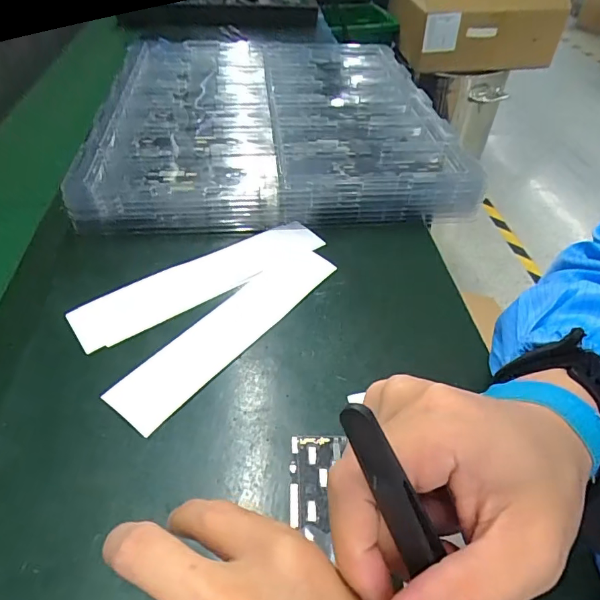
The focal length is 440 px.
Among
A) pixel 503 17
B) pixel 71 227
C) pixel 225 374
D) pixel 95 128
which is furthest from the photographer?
pixel 503 17

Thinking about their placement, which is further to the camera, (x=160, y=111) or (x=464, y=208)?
(x=160, y=111)

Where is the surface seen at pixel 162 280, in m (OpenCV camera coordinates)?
(-0.120, -0.017, 0.390)

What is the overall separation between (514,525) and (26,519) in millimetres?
255

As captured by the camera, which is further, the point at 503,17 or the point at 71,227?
the point at 503,17

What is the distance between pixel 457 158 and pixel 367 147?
102mm

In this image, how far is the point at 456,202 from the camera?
45.4 centimetres

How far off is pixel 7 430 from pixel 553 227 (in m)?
1.829

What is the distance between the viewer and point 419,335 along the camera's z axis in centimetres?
36.2

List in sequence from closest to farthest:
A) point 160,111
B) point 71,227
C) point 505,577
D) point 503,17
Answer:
point 505,577 < point 71,227 < point 160,111 < point 503,17

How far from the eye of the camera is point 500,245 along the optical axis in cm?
150.8

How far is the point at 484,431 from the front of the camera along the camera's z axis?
0.463 feet

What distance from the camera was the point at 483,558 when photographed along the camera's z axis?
0.130 meters

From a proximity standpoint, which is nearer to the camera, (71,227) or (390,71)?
(71,227)

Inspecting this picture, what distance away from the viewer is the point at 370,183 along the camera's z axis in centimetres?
45.2

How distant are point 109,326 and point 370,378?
0.692 feet

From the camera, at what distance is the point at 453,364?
339 mm

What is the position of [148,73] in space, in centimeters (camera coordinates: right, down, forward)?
(-22.0, -32.9, 64.5)

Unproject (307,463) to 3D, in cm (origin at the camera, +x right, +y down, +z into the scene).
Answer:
(0.5, 10.2, 27.8)

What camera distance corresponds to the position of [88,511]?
257mm

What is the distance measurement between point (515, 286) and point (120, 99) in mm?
1272

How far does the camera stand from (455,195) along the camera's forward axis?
1.470 ft

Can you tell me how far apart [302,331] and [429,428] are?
0.223 m
